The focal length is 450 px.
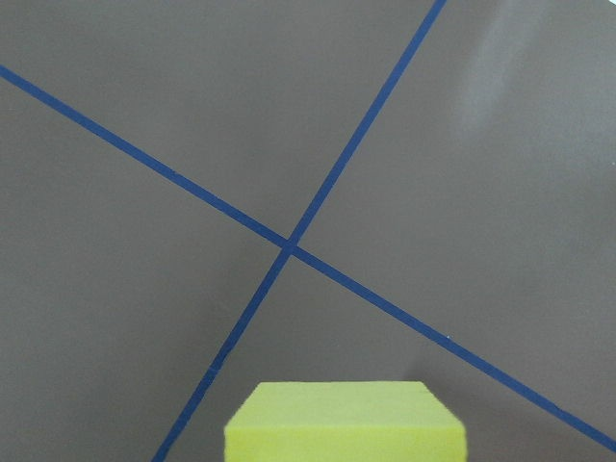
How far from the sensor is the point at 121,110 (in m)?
0.442

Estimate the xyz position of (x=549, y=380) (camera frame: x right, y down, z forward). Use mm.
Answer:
(234, 143, 432)

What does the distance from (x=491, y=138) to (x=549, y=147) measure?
6.0 cm

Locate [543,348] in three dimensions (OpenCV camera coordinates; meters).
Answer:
(0.229, 0.113, 0.435)

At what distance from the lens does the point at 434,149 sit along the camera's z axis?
448 mm

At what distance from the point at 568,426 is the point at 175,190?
0.444 metres

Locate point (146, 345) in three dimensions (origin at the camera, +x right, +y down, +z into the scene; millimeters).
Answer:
(-153, 106, 424)

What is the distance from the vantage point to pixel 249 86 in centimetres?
44.8

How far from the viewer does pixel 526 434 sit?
427 millimetres

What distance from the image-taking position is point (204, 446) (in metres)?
0.418

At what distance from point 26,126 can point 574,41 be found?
0.561 meters

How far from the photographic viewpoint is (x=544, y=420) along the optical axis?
1.408 ft

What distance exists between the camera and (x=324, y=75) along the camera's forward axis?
45.1cm

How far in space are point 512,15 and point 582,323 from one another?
12.65 inches

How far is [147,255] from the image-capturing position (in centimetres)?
43.1

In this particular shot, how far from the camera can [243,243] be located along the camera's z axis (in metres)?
0.435

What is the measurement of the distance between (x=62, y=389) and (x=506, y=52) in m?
0.549

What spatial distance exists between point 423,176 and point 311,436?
0.361m
